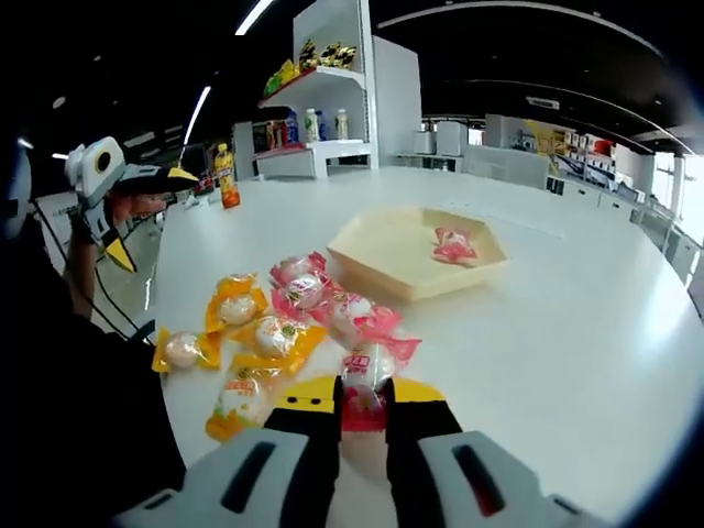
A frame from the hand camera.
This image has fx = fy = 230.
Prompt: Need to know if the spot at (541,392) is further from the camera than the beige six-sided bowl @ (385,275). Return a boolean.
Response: false

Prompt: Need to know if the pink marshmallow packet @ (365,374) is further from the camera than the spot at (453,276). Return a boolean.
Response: false

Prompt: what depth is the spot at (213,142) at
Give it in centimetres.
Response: approx. 489.4 cm

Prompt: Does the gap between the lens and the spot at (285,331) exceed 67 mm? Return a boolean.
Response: true

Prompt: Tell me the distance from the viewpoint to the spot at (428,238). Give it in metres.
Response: approx. 0.318 m

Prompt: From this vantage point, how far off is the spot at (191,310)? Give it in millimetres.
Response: approx. 211 mm

